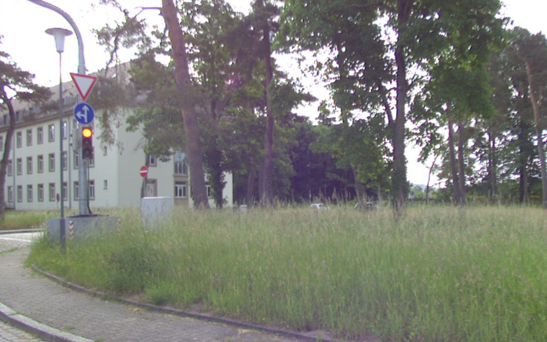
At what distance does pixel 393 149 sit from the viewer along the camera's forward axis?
22806mm

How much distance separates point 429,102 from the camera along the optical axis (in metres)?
19.9

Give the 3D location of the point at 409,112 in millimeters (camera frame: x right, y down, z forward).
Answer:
(5937, -2452, 22507)

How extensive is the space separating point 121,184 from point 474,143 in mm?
35928

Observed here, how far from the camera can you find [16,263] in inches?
520

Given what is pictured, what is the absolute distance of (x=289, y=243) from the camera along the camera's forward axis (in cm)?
699

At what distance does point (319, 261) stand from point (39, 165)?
65195mm

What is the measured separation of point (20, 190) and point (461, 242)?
237ft

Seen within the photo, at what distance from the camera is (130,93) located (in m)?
20.8

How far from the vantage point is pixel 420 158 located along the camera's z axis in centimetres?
2269

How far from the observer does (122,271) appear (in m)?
8.48

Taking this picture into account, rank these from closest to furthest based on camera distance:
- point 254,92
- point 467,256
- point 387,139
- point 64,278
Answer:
point 467,256, point 64,278, point 387,139, point 254,92

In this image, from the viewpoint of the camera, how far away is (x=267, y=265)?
6.21 metres

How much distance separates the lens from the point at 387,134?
20.5 m

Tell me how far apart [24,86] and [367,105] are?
22.5m

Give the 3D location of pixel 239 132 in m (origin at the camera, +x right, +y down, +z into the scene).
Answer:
(-2.12, -2.30, 31.79)

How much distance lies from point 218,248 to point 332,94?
16761 mm

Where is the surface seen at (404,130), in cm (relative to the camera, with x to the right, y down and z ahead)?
(539, -160, 2120)

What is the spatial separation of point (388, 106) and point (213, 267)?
52.4 ft

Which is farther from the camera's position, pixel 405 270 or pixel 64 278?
pixel 64 278

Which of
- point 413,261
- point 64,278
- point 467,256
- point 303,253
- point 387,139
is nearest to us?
point 467,256

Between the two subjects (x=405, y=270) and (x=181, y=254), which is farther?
(x=181, y=254)

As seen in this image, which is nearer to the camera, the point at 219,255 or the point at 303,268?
the point at 303,268
